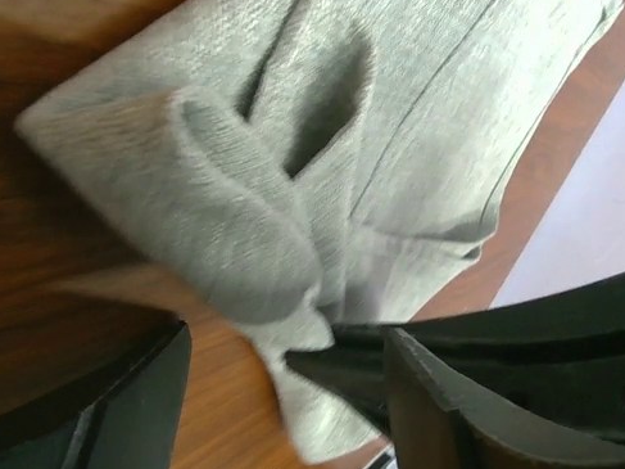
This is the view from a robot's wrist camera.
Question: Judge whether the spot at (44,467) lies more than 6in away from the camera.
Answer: No

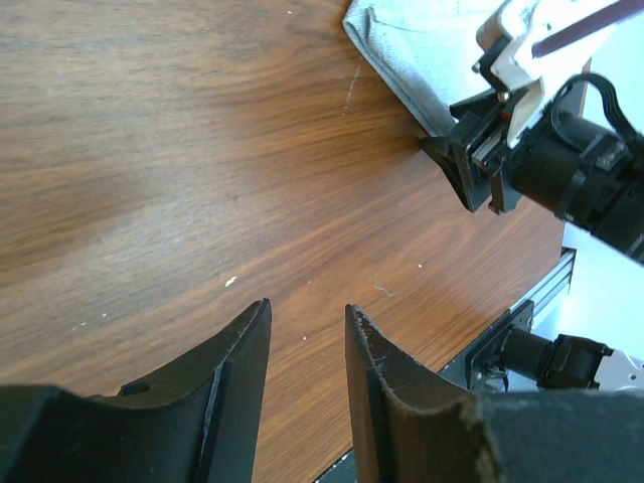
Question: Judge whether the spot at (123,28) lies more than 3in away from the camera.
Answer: Yes

